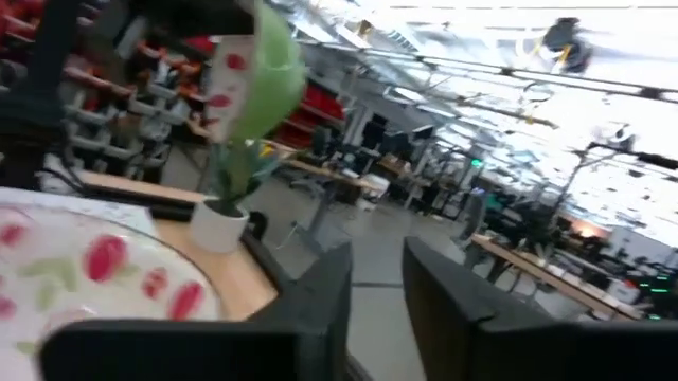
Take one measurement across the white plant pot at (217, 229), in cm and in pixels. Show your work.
Physical size ≈ 9.3 cm
Edges: (191, 219), (240, 234)
Size in the image = √((240 − 191)² + (234 − 219)²) = 51 px
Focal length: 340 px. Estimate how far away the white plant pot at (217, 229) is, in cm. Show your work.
Distance from the camera = focal length × physical size / size in the image = 340 × 9.3 / 51 = 62.0 cm
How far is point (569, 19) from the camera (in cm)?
341.3
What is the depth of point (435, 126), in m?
5.170
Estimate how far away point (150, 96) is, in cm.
196.6
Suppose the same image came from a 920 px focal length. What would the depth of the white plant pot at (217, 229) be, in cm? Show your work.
Distance from the camera = focal length × physical size / size in the image = 920 × 9.3 / 51 = 167.8 cm
